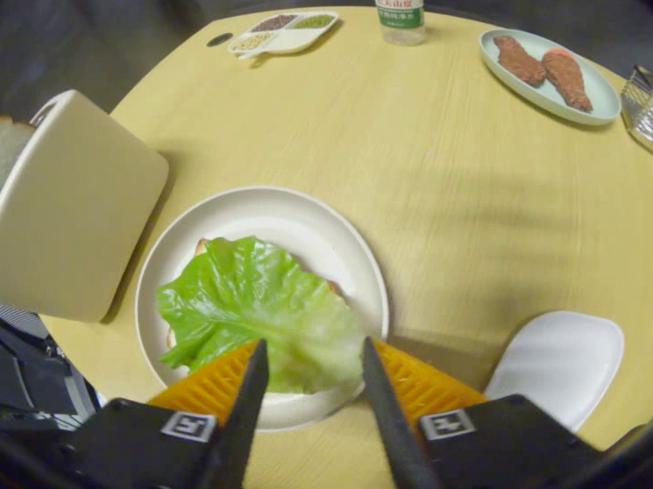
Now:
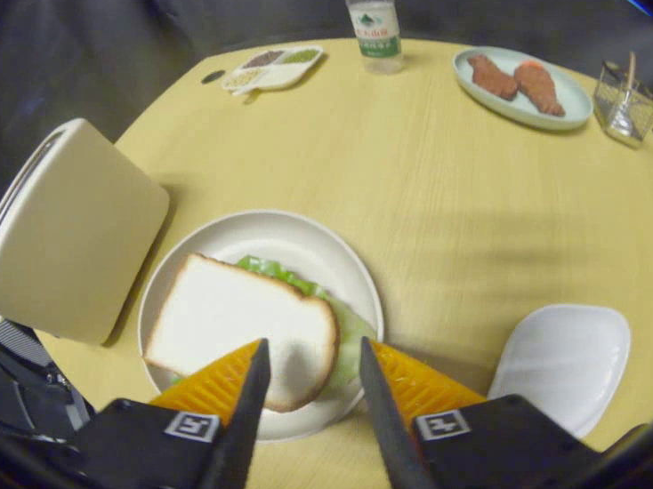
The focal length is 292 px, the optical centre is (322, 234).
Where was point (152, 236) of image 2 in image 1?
[150, 209]
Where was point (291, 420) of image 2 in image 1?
[290, 410]
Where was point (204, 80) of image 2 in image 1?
[209, 43]
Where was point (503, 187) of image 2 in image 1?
[523, 176]
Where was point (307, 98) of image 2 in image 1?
[319, 65]
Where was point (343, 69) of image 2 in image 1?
[360, 37]
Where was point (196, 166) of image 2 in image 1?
[198, 133]
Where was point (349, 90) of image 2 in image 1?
[365, 58]
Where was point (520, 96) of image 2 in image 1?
[548, 84]
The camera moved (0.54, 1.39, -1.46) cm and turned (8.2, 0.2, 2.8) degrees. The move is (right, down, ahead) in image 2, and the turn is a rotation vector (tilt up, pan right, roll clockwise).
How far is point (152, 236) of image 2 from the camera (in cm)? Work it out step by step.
Match in image 1: (150, 209)
Lens distortion: too large to triangulate
Estimated depth: about 28.6 cm
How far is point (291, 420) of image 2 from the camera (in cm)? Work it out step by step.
Match in image 1: (290, 410)
Lens distortion: too large to triangulate
Estimated depth: about 16.5 cm
